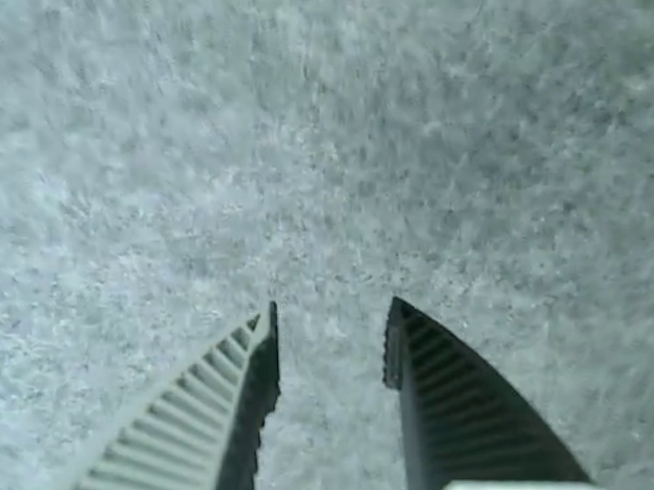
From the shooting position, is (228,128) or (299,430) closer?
(228,128)

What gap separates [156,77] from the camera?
0.157 metres

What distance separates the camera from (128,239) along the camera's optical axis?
0.171 metres

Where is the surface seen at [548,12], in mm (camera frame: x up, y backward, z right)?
(59, -151, 56)

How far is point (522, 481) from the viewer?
78mm

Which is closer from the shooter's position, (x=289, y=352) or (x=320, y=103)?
(x=320, y=103)

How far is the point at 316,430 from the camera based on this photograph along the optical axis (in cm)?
19.2

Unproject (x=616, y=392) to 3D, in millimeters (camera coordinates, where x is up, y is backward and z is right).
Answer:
(-45, -188, 89)

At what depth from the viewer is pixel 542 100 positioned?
0.158 meters

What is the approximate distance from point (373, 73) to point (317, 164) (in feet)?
0.093

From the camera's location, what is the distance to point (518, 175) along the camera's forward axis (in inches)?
6.50

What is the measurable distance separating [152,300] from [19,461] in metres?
0.073

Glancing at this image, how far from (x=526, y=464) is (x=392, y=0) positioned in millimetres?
115

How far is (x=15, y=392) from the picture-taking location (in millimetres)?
187

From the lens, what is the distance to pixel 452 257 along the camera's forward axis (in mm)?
173

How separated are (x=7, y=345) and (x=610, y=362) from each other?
0.597ft

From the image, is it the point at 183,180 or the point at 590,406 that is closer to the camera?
the point at 183,180

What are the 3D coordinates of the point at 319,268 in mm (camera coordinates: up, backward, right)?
(-7, -174, -2)

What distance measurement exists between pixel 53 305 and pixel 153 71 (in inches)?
2.97

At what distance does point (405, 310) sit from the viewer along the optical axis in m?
0.130

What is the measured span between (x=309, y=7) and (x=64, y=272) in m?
0.101
